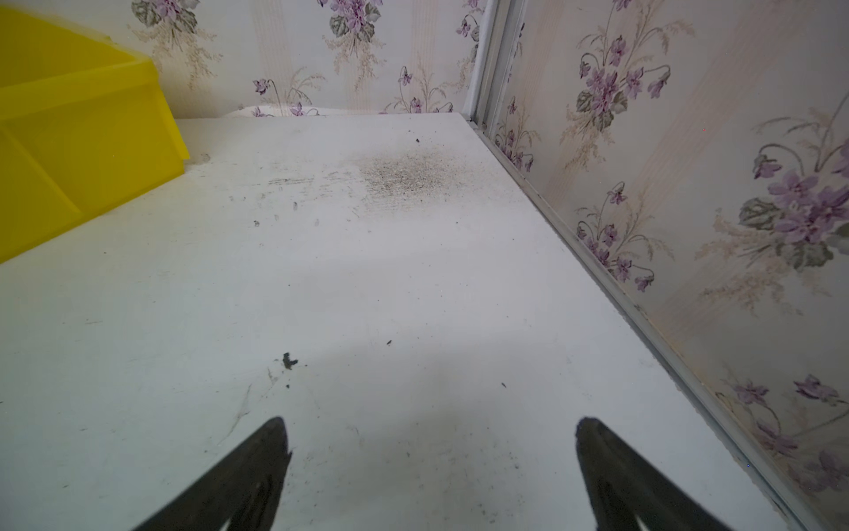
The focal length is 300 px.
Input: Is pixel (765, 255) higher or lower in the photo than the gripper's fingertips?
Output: higher
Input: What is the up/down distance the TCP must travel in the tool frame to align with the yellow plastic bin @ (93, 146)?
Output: 5.8 cm up
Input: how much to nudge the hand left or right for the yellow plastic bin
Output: 26.9 cm to the left
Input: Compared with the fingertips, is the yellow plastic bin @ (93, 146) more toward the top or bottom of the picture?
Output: top
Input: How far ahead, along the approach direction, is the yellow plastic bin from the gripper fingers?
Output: about 19.5 cm
